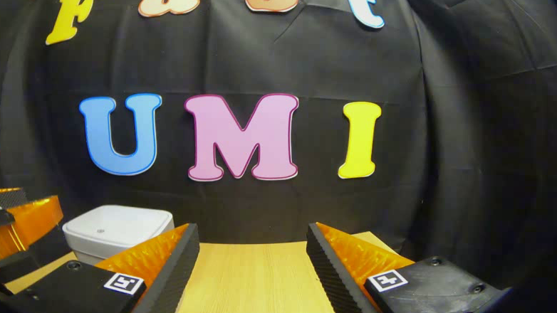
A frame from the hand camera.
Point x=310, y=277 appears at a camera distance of 59.4 centimeters.
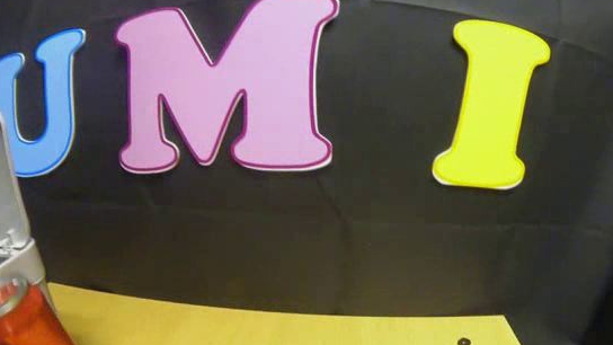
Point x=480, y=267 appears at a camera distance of 55.2 centimeters.
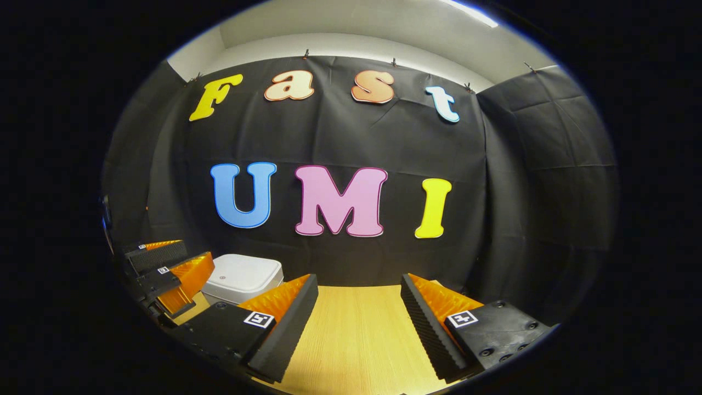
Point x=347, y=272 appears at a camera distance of 71.6 centimeters.
